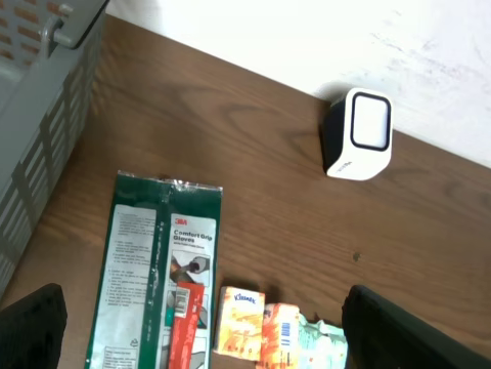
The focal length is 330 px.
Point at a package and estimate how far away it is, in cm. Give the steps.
Pixel: (238, 324)
Edge pixels: (217, 321), (261, 325)
Size in the image = √((261 - 217)² + (325 - 321)²) = 44 px
Real size ≈ 5.1 cm
Distance = focal length · real size / size in the image = 330 · 5.1 / 44 = 38.2 cm
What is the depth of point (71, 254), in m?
0.382
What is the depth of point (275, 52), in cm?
52.7
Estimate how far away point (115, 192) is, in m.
0.421
